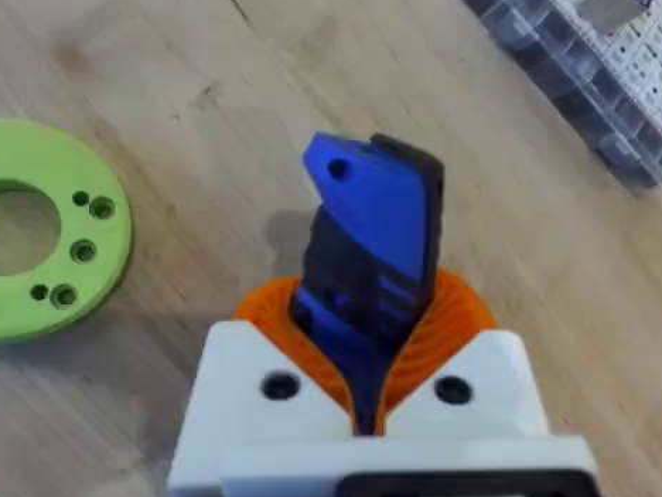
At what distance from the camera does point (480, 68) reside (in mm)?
319

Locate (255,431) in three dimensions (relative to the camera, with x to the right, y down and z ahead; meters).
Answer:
(-0.016, 0.039, 0.112)

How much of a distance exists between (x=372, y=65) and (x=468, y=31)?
0.074m

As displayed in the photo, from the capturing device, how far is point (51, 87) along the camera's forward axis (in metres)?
0.236

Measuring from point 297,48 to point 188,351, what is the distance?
167mm

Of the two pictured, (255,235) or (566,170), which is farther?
(566,170)

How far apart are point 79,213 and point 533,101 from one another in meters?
0.274

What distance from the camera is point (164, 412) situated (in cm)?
24.2

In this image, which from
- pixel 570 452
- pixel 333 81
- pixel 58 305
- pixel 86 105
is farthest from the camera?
pixel 333 81

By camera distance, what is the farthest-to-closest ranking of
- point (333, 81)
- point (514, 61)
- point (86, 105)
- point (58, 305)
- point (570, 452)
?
point (514, 61), point (333, 81), point (86, 105), point (58, 305), point (570, 452)

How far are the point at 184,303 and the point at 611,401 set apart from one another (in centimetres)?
28.0

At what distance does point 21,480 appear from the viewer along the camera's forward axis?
0.727ft

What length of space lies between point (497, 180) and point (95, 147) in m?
0.224

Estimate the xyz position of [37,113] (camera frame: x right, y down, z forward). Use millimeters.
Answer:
(-130, -60, 233)

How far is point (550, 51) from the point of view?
303mm

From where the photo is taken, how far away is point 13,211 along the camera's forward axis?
22.5 centimetres

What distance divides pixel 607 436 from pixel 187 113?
32.5 centimetres

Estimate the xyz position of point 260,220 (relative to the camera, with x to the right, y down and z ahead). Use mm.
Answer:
(-35, -14, 264)

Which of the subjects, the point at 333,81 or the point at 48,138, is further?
the point at 333,81

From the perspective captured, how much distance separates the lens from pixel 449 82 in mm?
310

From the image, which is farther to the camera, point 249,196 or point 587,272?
point 587,272

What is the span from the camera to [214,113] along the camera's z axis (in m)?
0.260

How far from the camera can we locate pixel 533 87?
33.1 cm
